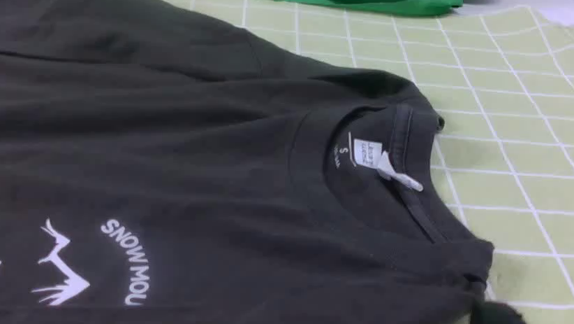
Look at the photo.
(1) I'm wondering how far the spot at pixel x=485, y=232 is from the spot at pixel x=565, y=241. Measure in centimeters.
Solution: 4.7 cm
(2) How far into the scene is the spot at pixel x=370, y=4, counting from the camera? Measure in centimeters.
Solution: 61.7 cm
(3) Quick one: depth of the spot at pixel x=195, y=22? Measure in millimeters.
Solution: 521 mm
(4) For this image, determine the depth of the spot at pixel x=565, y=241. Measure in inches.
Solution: 14.1 in
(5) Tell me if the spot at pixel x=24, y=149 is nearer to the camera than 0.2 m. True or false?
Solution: false
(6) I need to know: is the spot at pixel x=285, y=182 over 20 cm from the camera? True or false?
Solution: true
